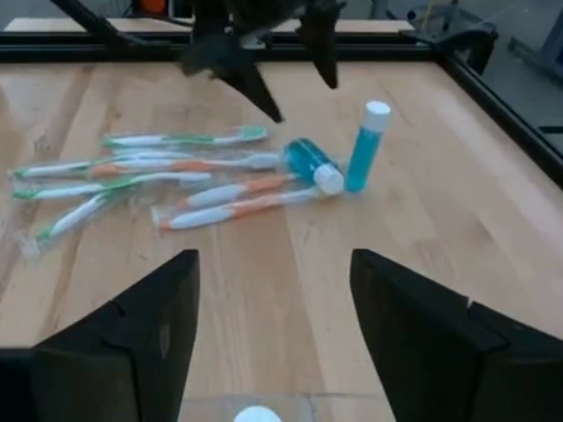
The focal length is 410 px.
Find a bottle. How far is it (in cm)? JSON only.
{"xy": [378, 111], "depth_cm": 36.2}
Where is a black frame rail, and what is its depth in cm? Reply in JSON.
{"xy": [98, 45], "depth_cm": 62.0}
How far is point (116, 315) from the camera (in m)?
0.068
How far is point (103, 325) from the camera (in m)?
0.064
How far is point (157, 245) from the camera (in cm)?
35.7
